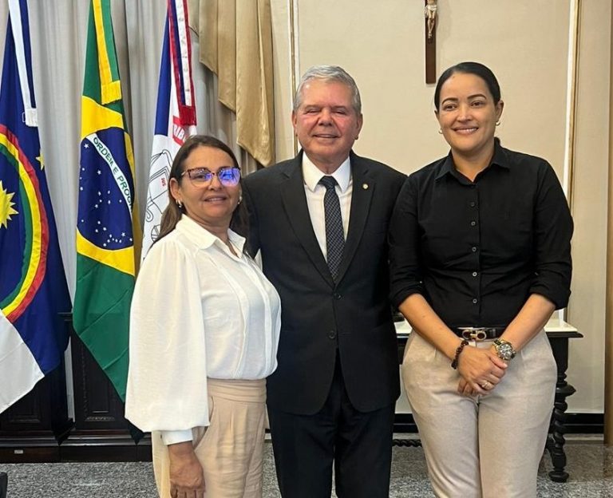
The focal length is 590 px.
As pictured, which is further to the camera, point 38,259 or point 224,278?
point 38,259

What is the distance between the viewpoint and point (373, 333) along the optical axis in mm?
1732

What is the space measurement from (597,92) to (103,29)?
2.62 metres

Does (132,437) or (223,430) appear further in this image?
(132,437)

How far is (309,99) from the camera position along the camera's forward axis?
1726mm

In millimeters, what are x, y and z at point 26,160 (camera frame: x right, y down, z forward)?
(-1372, -432, 2877)

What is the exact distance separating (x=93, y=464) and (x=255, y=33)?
8.05 ft

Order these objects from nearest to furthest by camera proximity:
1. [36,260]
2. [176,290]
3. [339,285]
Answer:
1. [176,290]
2. [339,285]
3. [36,260]

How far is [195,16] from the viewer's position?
319 centimetres

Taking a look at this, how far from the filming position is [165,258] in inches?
56.6

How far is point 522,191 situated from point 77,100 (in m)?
2.65

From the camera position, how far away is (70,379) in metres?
3.46

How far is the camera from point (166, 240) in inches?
58.0

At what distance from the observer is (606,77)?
3209 millimetres

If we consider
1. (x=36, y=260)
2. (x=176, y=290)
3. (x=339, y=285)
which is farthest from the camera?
(x=36, y=260)

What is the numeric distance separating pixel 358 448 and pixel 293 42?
2.33 metres

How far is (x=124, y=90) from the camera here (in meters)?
3.26

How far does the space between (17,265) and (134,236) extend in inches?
22.5

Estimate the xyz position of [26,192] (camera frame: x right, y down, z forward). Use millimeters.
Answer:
(-1372, -276, 2877)

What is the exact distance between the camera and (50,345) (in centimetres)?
293

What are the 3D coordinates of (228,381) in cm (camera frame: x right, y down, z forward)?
(-20, 34, 149)

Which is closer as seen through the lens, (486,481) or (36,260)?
(486,481)

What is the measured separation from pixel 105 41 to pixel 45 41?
672mm
